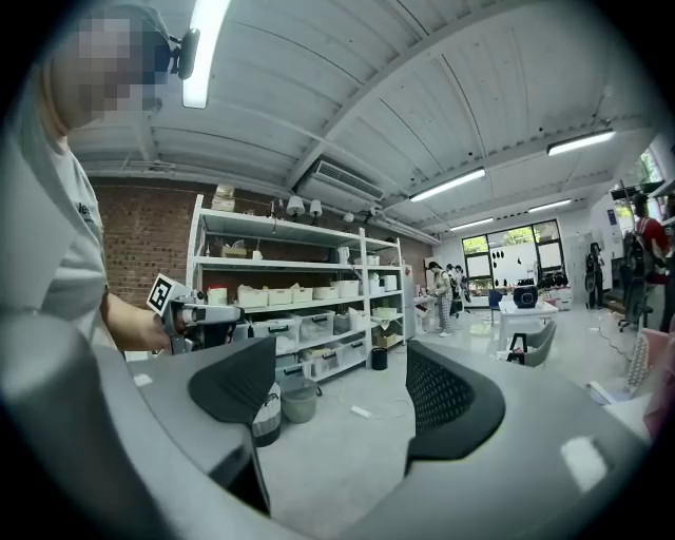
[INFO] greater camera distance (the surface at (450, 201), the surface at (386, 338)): The surface at (450, 201).
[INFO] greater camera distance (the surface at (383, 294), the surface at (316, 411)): The surface at (383, 294).
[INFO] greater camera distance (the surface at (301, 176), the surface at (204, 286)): The surface at (301, 176).
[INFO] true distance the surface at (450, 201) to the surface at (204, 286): 4.75 metres.
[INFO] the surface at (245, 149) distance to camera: 1.59 metres.
